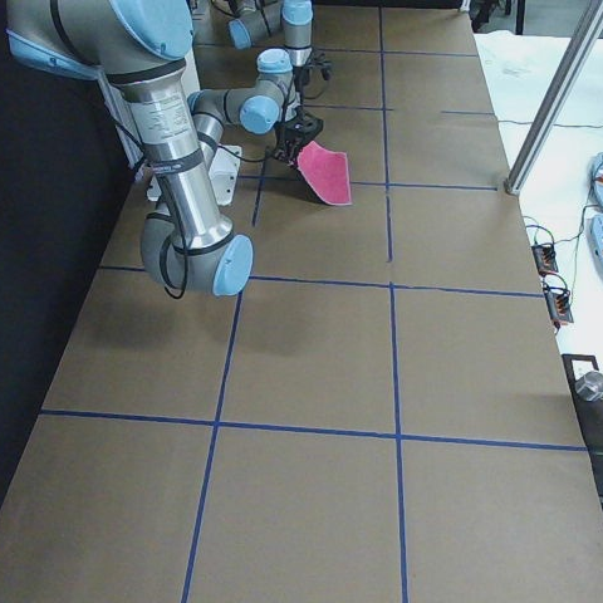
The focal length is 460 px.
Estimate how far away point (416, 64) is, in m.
1.879
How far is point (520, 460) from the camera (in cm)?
97.6
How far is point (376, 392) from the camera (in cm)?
106.4
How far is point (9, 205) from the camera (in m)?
0.994
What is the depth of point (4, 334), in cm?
103.3
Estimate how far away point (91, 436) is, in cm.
100.6
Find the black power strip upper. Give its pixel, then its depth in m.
(544, 254), 1.381 m
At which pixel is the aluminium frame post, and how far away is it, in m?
(545, 126), 1.233 m
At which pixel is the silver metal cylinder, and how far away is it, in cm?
(591, 386), 108.1 cm
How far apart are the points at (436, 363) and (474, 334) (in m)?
0.136
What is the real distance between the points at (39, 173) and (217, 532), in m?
0.901
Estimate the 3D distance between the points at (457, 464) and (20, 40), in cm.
105.5
